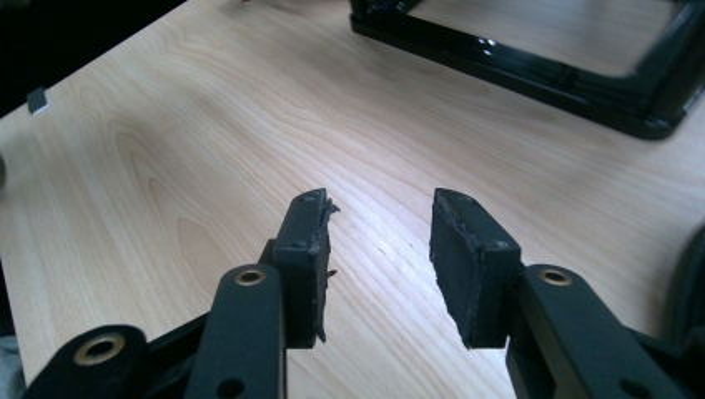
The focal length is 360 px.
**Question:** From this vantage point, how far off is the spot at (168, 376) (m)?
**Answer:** 0.059 m.

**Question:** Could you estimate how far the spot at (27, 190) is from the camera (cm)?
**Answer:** 32.9 cm.

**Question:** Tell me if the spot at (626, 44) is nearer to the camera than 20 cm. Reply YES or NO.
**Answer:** NO.

